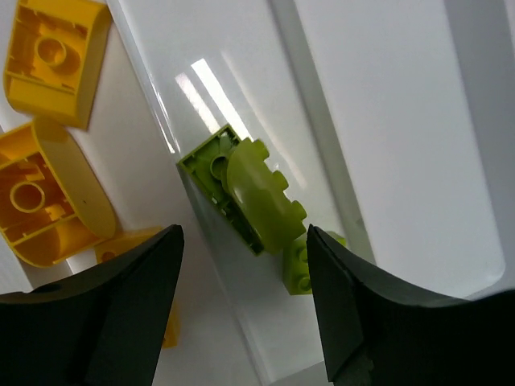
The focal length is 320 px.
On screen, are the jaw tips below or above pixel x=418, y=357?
above

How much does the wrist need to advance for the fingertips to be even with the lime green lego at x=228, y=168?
0.9 cm

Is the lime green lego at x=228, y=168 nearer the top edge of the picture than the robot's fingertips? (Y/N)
Y

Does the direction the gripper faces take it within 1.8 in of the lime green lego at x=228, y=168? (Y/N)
Y

